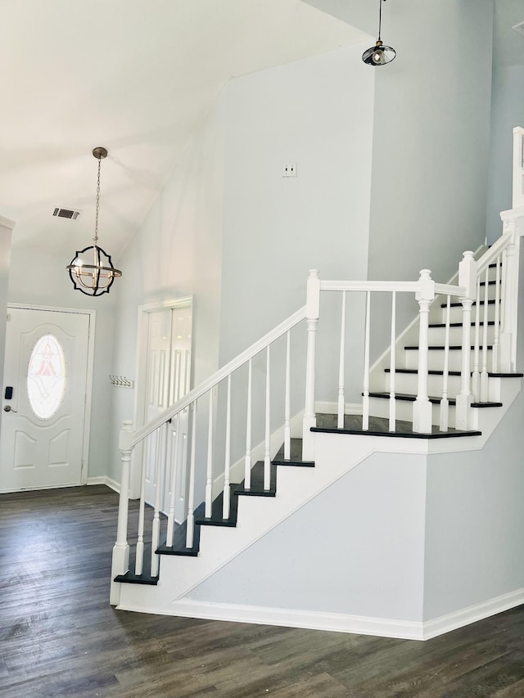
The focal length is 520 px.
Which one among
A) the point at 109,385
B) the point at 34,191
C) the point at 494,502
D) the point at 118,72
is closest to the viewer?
the point at 494,502

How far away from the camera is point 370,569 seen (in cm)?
274

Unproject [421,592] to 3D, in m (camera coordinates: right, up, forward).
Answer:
(0.83, -1.27, 2.68)

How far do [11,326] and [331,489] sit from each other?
165 inches

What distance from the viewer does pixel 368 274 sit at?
365 centimetres

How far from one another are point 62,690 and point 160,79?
3.79 m

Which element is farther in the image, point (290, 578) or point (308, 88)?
point (308, 88)

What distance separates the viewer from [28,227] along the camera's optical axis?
5.14 metres

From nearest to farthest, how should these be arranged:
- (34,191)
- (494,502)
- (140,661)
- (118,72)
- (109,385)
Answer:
(140,661) < (494,502) < (118,72) < (34,191) < (109,385)

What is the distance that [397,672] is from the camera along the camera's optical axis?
2385 millimetres

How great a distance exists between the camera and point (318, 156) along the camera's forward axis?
380cm

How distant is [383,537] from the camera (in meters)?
2.72

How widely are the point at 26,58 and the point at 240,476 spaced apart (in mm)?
3148

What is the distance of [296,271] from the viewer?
150 inches

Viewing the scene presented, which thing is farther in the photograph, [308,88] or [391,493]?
[308,88]

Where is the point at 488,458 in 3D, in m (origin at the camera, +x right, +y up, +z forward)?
(1.29, -0.62, 2.94)

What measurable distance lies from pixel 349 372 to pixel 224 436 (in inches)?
40.0

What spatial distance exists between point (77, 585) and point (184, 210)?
304cm

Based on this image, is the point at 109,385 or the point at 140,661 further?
the point at 109,385

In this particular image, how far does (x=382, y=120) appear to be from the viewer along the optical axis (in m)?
3.73

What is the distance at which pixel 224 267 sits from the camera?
3.87 meters

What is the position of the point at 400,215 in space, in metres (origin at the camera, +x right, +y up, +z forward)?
(1.04, 1.00, 3.88)

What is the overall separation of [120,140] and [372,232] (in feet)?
7.39
